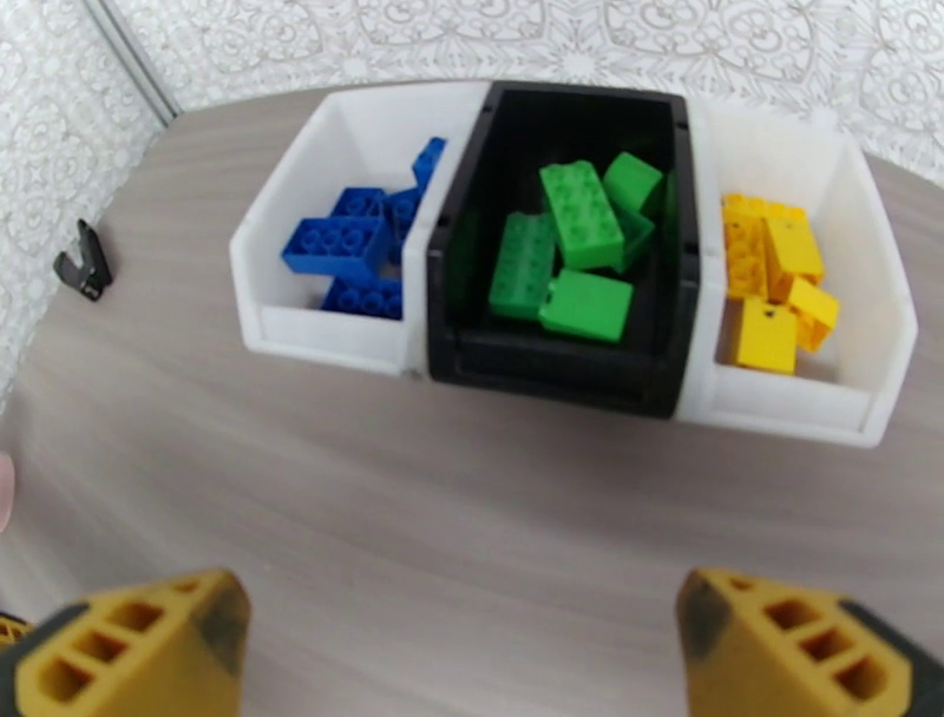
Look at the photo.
### After rotating the image 180 degrees, does the green lego located at x=588, y=304 appear to the left of the blue brick located at x=348, y=248?
Yes.

### Which way in the image would the blue brick located at x=348, y=248 need to slide to cover the green lego located at x=588, y=304, right or left?
Right.

